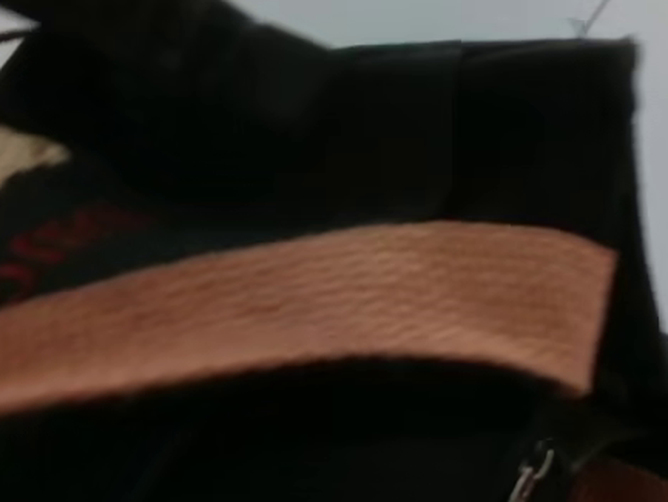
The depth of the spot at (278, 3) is 82.0 cm.
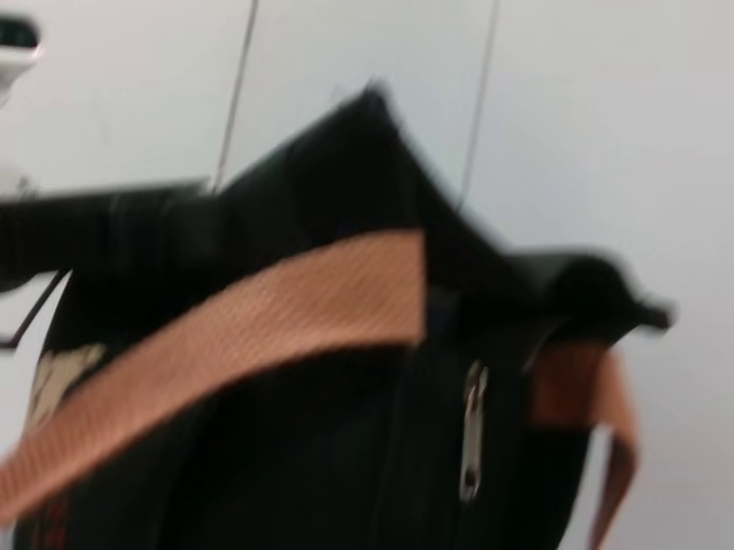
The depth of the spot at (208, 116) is 90.5 cm.
